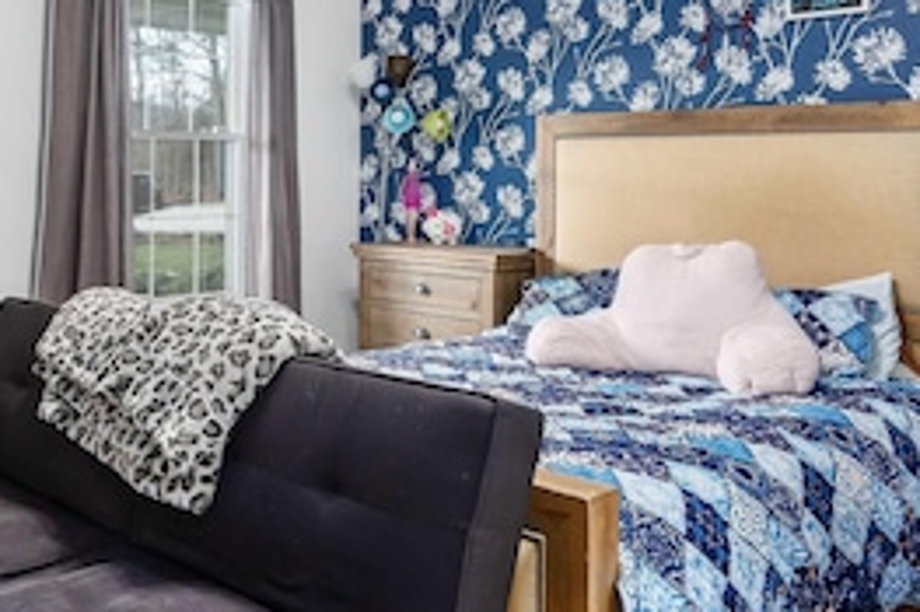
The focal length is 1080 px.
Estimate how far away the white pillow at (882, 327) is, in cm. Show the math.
Opposite edges: (839, 281), (891, 376)
Physical span ≈ 34.0 cm
Apparent span = √((891 − 839)² + (376 − 281)²) = 108 px
Distance = focal length × physical span ÷ apparent span = 1080 × 34.0 ÷ 108 = 340.0 cm
